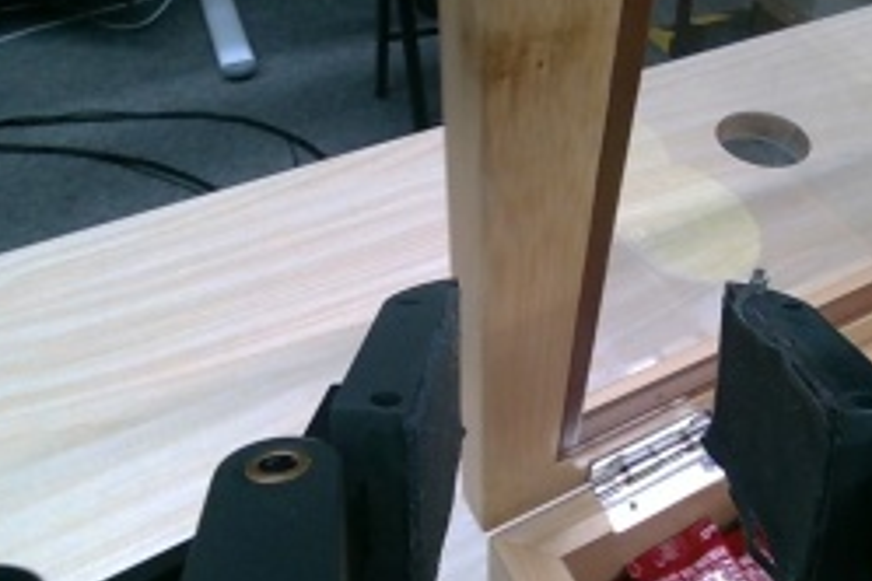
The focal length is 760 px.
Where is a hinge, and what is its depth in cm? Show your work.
Pixel: (660, 470)
Opposite edges: (643, 438), (674, 501)
Size in pixels = sqrt((674 - 643)**2 + (501 - 438)**2) = 70 px
True size ~ 1.7 cm
Depth = focal length * true size / size in pixels = 760 * 1.7 / 70 = 18.5 cm
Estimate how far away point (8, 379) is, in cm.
28.4
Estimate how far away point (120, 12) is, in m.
1.692
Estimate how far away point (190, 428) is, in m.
0.273
